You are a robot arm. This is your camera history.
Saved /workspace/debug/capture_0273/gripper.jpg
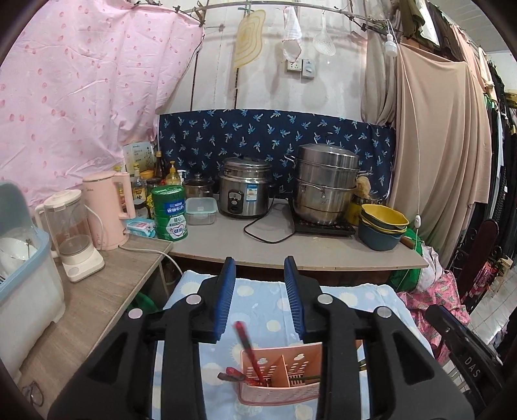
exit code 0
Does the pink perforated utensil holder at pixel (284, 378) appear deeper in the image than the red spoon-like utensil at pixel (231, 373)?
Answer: yep
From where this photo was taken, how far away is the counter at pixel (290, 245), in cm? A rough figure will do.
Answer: Somewhere near 74 cm.
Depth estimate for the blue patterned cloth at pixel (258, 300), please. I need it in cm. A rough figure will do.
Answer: Roughly 49 cm.
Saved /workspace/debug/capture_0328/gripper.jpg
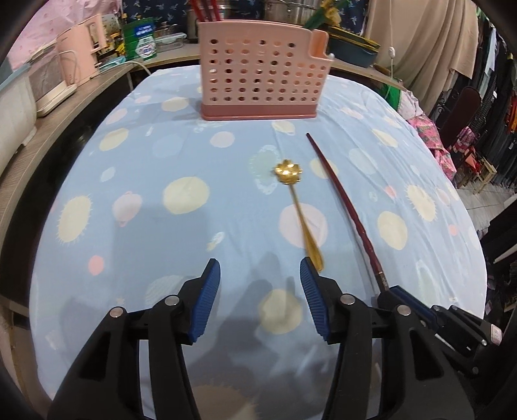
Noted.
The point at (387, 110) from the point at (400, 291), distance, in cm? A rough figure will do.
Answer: ~46 cm
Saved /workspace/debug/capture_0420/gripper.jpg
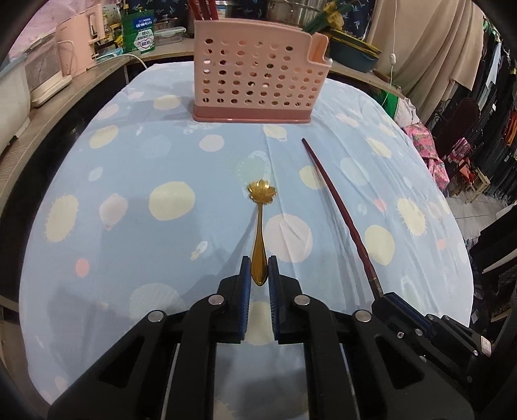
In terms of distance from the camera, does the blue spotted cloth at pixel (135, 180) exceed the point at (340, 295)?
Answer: yep
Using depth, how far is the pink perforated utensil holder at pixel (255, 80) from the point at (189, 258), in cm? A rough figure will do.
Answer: Straight line: 22 cm.
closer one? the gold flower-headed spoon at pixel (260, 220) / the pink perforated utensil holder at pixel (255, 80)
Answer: The nearer one is the gold flower-headed spoon.
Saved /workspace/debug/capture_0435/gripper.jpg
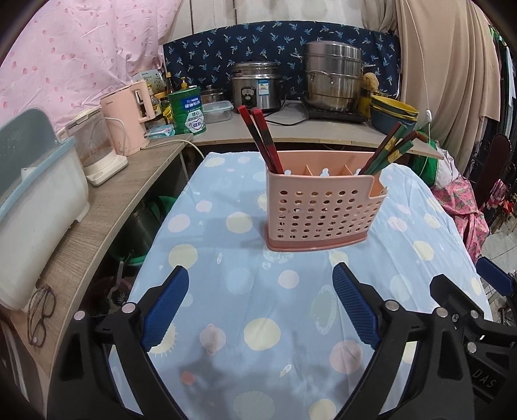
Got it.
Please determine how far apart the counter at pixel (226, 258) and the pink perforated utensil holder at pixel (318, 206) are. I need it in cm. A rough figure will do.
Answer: Roughly 16 cm in a straight line.
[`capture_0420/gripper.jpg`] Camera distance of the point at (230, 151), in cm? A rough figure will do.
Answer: About 23 cm.
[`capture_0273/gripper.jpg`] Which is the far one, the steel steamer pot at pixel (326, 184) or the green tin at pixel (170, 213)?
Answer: The steel steamer pot, by depth.
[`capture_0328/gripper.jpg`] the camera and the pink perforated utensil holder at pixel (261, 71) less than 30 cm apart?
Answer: yep
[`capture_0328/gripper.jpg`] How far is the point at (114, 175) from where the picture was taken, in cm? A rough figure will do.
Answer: I'd estimate 19 cm.
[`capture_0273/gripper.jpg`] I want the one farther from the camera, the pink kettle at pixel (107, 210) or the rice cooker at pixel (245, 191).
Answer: The rice cooker sits farther back.
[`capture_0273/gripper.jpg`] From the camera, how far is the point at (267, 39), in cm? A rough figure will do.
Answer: The point at (267, 39) sits about 91 cm away.
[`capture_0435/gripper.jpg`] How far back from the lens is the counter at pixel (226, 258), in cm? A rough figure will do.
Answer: The counter at pixel (226, 258) sits about 31 cm away.
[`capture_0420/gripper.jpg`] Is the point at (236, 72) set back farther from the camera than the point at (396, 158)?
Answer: nope
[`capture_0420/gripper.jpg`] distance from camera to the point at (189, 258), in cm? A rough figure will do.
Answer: 15 cm or so.
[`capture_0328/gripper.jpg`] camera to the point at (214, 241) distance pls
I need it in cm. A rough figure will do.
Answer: 16 cm or so.
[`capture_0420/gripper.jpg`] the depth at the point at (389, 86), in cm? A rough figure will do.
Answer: 61 cm or so.
